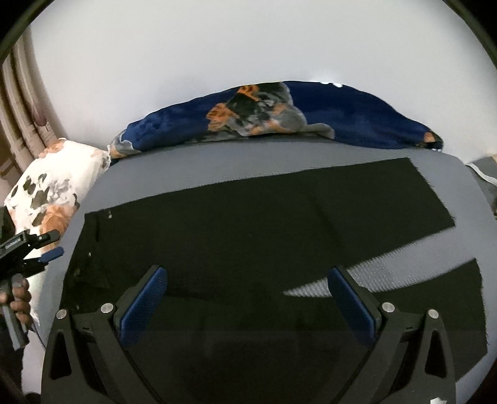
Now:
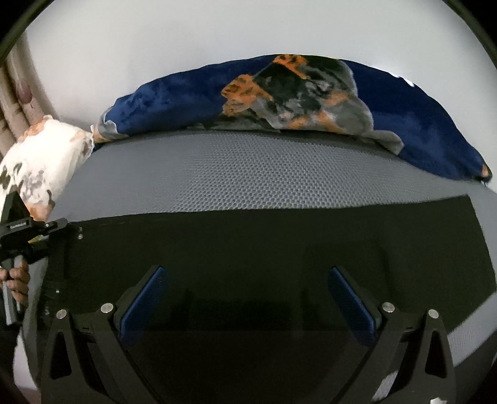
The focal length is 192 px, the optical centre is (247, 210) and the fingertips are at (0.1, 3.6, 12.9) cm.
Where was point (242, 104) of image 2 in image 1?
[220, 123]
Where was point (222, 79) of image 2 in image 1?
[206, 107]
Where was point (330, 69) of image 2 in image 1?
[273, 91]
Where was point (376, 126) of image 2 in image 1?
[308, 121]
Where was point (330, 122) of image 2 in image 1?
[277, 126]
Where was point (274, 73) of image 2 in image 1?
[238, 100]
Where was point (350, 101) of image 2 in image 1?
[287, 109]
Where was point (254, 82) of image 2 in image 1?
[226, 107]
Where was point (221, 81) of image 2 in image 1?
[205, 108]
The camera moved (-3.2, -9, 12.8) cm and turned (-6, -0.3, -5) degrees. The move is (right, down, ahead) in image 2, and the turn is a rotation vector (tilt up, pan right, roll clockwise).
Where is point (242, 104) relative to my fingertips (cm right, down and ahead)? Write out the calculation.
In image 1: (220, 123)
Lens distortion: too large to triangulate
Depth by eye ≈ 25.0 cm
Right of the camera ≈ -0.7 cm
Down from the camera ≈ -15.5 cm
Offset = (right, down, depth) - fingertips = (-0.7, -15.5, 25.0) - (0.1, 3.6, 12.9) = (-0.8, -19.1, 12.1) cm
Would the fingertips close on that exact spot? no
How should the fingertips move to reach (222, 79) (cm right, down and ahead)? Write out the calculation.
In image 1: (206, 107)
Lens distortion: too large to triangulate
Depth by eye ≈ 23.4 cm
Right of the camera ≈ -3.7 cm
Down from the camera ≈ -19.4 cm
Offset = (right, down, depth) - fingertips = (-3.7, -19.4, 23.4) - (0.1, 3.6, 12.9) = (-3.8, -23.0, 10.5) cm
Would the fingertips close on that exact spot? no
